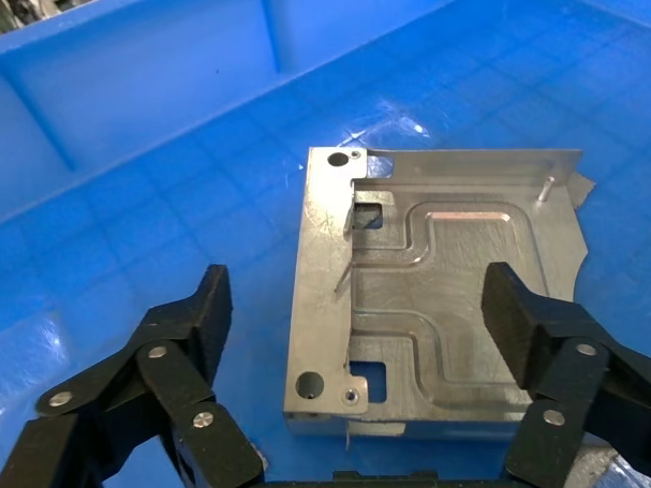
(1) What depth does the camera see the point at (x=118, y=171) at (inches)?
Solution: 14in
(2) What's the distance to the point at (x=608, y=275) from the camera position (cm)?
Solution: 25cm
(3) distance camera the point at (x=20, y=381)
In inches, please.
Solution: 10in
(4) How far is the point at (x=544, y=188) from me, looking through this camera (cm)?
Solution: 27cm
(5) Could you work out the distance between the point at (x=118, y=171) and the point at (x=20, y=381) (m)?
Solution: 0.16m
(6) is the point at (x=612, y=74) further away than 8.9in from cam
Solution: yes
